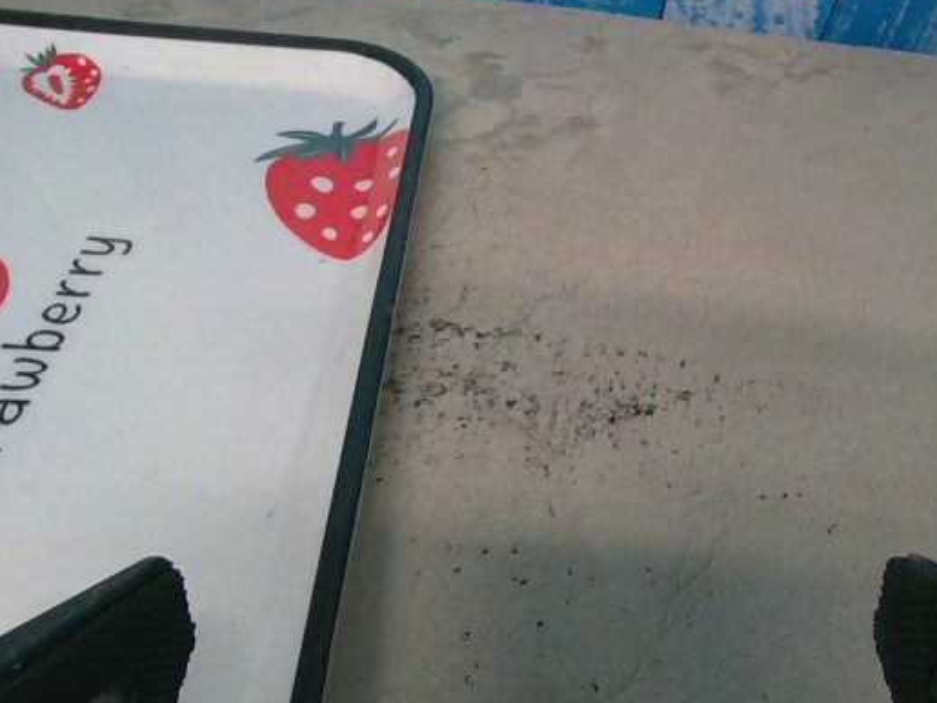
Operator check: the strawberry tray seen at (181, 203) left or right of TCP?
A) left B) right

A

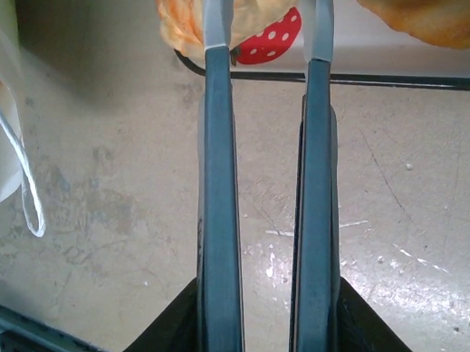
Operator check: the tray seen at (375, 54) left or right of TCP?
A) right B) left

A

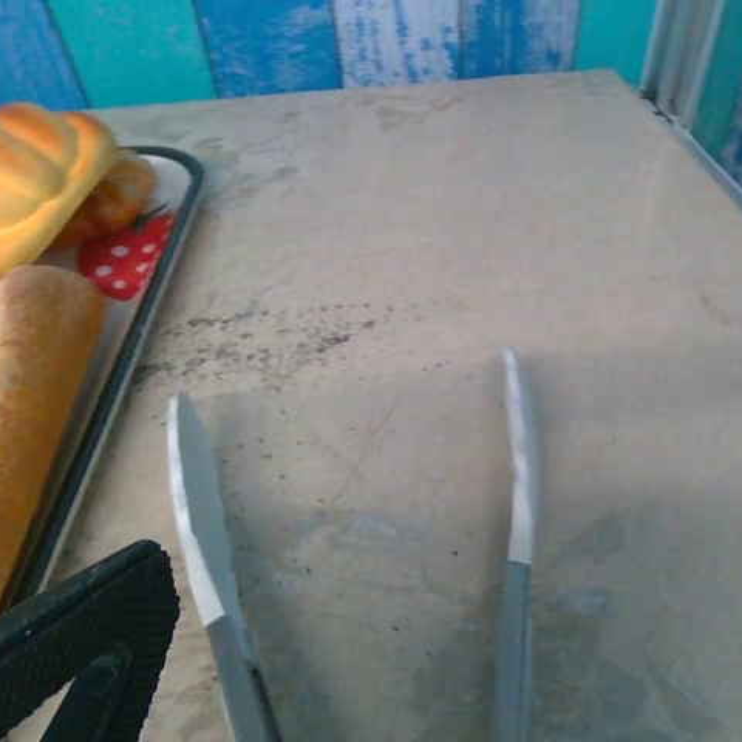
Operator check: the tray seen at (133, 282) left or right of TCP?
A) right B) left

B

